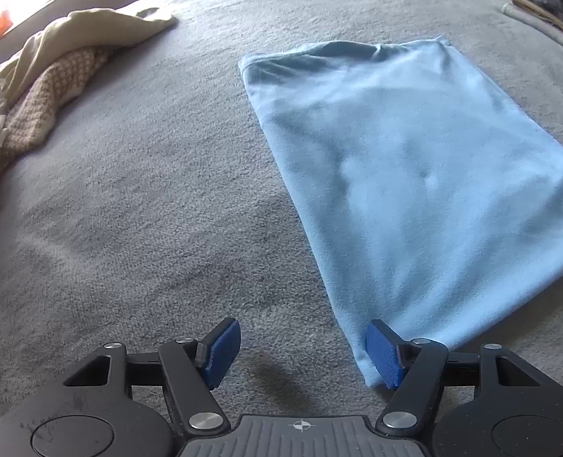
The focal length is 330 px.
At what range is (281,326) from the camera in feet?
0.556

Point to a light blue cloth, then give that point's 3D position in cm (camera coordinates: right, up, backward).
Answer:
(411,180), at (8.5, 3.3, -20.2)

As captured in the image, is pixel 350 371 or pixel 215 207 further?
pixel 215 207

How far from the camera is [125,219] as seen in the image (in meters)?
0.225

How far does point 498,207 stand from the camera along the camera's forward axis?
0.593ft

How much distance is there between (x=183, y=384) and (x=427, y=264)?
14.5 cm

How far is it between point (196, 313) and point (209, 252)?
39mm

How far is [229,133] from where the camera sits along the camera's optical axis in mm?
262

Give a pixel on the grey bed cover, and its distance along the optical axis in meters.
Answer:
(126,233), 0.218 meters

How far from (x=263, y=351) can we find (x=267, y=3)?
1.806 feet

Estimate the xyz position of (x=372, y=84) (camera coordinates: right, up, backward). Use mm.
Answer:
(78, 129, -262)

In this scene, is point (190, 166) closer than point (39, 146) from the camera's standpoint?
Yes

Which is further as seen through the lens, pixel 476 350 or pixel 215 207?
pixel 215 207

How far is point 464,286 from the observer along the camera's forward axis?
15.8 cm

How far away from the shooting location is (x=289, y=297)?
178mm

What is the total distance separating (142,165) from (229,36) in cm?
25.6

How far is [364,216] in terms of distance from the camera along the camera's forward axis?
0.628 ft

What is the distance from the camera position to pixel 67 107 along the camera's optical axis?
0.365 m

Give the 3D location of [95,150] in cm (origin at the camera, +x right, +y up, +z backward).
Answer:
(-18.7, 8.0, -28.3)
